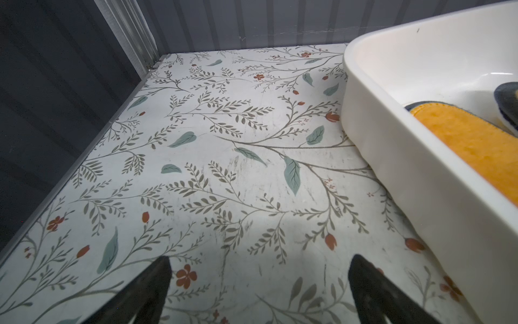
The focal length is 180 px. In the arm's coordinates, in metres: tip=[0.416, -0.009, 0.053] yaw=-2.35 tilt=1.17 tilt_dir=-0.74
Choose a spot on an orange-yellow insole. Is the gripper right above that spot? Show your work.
Orange-yellow insole: at (441, 116)
Spot straight below the gripper: (264, 278)
Error right in the image ≈ 0.150 m
Error up in the image ≈ 0.097 m
Image right, in the arm's axes = (cos(yaw), sin(yaw)) = (cos(-2.35), sin(-2.35)) = (-0.703, -0.711)
Image up, in the arm's axes = (-sin(yaw), cos(yaw)) = (0.711, -0.703)
Move = error right × image right + error up × image up = 0.150 × (-0.703, -0.711) + 0.097 × (0.711, -0.703) = (-0.036, -0.175) m
Goal = tip + move = (0.416, -0.009) + (-0.036, -0.175) = (0.380, -0.184) m
Length of the move = √((-0.036)² + (-0.175)²) = 0.179 m
Lined up (within 0.02 m)? 0.179 ≥ 0.02, so no
